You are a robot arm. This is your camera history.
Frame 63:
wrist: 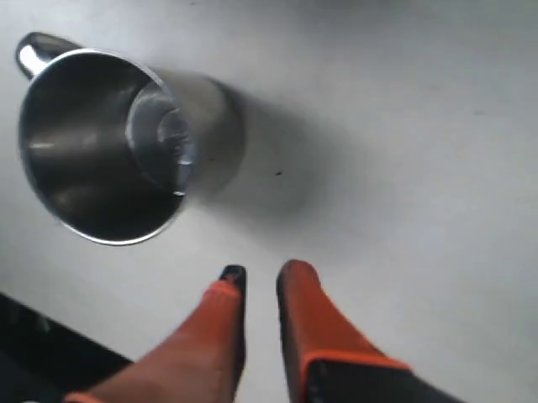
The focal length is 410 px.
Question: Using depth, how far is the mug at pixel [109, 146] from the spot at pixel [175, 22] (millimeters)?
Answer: It comes to 79 mm.

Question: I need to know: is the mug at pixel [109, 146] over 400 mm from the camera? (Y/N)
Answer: N

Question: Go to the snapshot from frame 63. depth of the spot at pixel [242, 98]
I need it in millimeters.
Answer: Close to 233 mm.

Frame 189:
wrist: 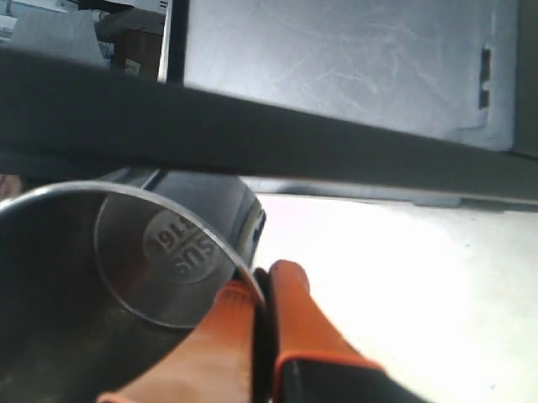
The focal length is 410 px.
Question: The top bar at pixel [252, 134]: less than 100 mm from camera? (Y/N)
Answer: Y

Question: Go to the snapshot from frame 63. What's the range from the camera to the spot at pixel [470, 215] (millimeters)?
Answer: The camera is 217 mm from the spot at pixel [470, 215].

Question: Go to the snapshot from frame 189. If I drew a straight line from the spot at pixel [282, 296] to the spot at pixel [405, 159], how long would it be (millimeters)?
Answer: They're about 41 mm apart.

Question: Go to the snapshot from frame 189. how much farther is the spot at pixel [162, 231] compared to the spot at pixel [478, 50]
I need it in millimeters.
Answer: Around 43 mm deeper.

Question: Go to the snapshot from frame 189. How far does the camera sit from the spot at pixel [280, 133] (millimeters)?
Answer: Roughly 64 mm from the viewpoint.

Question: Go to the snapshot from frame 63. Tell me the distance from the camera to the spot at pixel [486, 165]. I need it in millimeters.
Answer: It's roughly 211 mm from the lens.

